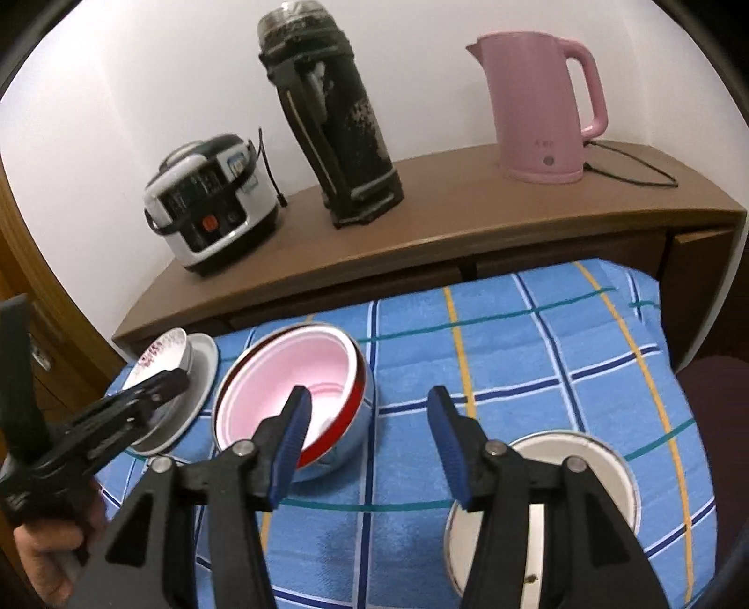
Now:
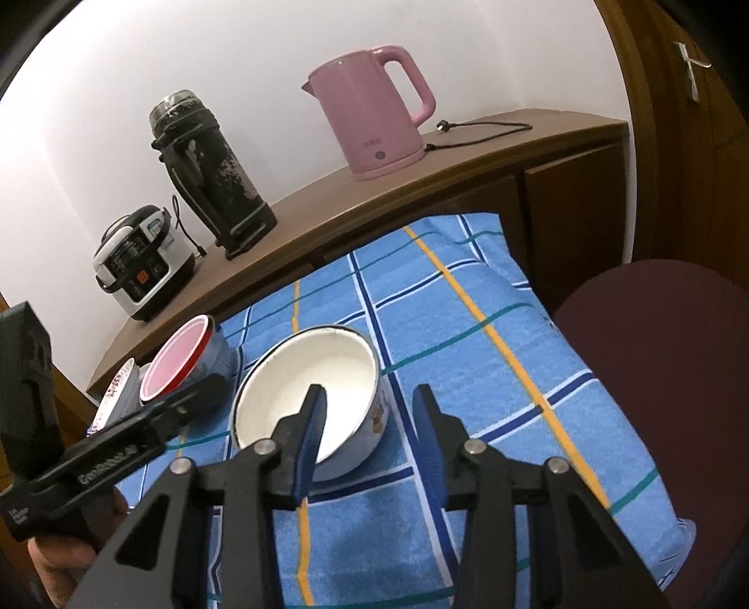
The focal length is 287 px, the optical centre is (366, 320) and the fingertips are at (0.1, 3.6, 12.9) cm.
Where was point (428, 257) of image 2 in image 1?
[619, 327]
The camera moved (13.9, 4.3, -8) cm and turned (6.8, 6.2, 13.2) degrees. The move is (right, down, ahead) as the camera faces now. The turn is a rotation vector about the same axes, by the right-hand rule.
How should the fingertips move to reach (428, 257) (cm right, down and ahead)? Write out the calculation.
In image 1: (619, 327)
Lens distortion: too large to triangulate
Depth ≈ 28.5 cm
Right of the camera ≈ 6.4 cm
Down from the camera ≈ -6.4 cm
From the fingertips = (right, down, depth) - fingertips = (6.4, -6.4, 28.5) - (0.1, 3.6, 12.9) = (6.3, -10.0, 15.6) cm
Between the fingers? no
